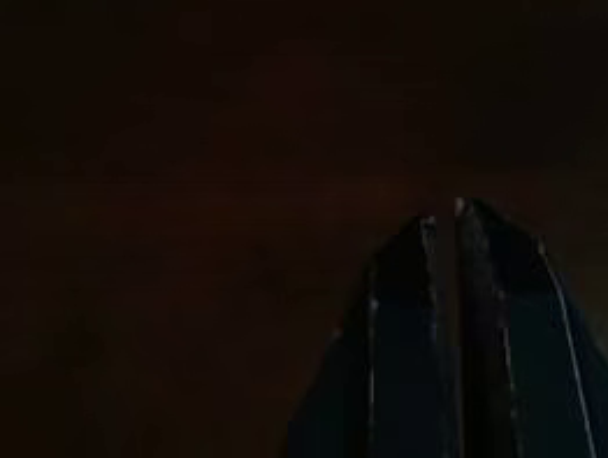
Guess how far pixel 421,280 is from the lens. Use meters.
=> 0.092 meters
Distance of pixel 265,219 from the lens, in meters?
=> 0.190 meters
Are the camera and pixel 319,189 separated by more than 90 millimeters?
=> yes
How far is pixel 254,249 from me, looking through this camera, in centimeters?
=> 18.7 centimeters
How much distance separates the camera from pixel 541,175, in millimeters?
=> 207 millimeters
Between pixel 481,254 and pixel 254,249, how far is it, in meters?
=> 0.095 meters
